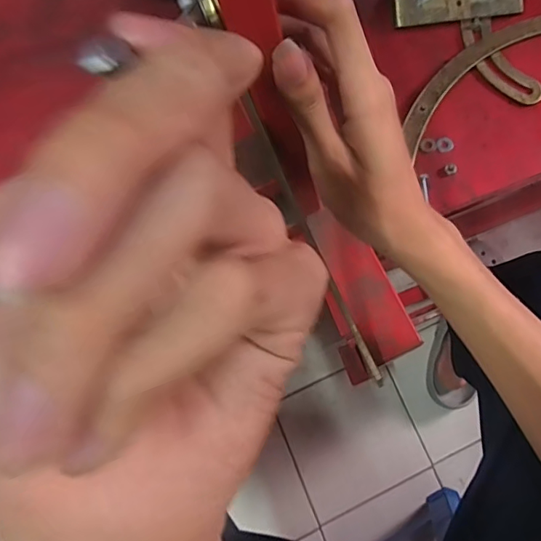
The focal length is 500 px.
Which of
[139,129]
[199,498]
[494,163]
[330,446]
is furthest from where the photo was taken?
[330,446]

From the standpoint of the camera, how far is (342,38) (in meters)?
0.216

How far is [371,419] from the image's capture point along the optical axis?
33.16 inches

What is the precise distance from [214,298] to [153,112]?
0.032m

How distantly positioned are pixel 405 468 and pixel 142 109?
2.789 ft

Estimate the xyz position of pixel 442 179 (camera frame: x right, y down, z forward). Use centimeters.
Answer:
(15.2, -8.0, 40.9)

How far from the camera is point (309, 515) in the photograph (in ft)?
2.702

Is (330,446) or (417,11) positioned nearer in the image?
(417,11)

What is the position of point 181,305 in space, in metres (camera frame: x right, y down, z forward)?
(-0.013, 0.005, 0.086)

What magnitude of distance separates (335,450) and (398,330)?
0.555 m

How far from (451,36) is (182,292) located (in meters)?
0.464

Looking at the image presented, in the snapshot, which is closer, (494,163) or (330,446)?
(494,163)

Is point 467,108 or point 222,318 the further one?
point 467,108

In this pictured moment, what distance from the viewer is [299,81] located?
215mm

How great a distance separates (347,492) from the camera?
828mm

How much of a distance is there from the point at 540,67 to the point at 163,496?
47.2 cm

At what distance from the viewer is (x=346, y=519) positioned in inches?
32.24

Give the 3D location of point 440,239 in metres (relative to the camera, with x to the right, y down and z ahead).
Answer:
(0.095, -0.017, 0.260)

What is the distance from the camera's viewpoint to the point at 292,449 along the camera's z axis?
851 millimetres

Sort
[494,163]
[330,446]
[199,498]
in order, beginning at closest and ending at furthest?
1. [199,498]
2. [494,163]
3. [330,446]

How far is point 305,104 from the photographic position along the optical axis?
223 millimetres

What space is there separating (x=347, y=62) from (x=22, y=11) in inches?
17.56

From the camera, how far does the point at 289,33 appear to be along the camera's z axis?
0.245m
